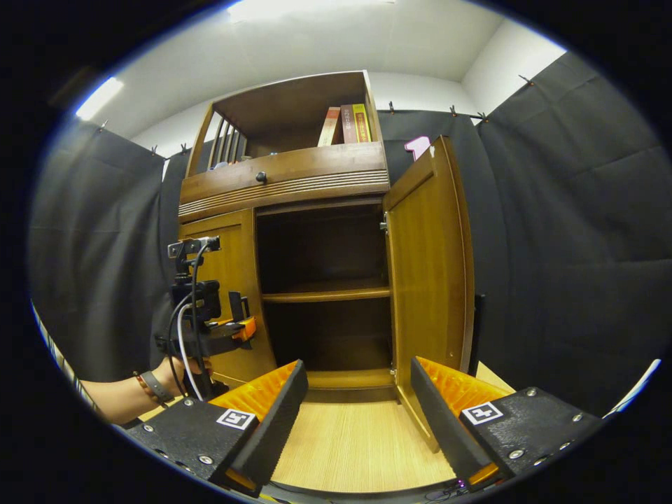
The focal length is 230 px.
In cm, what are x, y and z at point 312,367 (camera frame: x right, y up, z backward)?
(-8.1, -41.9, -63.0)

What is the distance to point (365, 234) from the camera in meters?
0.838

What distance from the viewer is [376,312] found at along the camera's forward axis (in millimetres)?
830

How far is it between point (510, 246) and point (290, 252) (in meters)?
1.067

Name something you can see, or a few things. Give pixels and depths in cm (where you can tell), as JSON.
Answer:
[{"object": "shelf", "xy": [327, 294], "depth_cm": 50.9}, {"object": "wooden floor", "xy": [355, 448]}, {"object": "shoe cabinet", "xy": [292, 280]}]

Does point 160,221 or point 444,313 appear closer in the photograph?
point 444,313

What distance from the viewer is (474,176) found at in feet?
2.976

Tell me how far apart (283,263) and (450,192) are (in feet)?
2.493

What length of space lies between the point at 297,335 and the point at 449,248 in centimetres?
82.0

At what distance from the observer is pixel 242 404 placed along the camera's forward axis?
0.081 m

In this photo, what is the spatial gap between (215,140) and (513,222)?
1.410 metres

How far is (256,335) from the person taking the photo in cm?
46.8

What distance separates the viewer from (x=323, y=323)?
33.75 inches

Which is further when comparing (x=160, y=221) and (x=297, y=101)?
(x=160, y=221)

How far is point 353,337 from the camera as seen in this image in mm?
840

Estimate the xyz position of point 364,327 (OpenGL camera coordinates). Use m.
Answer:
(0.110, -0.339, -0.835)

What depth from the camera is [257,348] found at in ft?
1.541

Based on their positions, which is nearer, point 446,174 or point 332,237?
point 446,174
